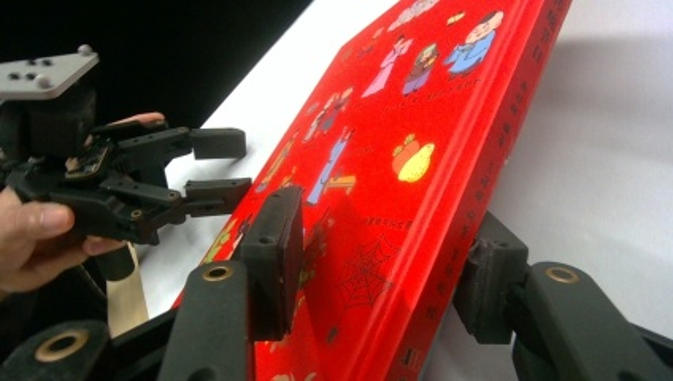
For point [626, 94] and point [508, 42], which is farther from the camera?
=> point [626, 94]
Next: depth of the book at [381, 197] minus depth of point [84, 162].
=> -12 cm
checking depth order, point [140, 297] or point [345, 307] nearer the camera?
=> point [345, 307]
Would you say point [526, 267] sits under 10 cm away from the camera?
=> yep
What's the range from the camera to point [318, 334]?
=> 8 cm
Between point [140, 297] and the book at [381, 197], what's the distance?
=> 29 cm
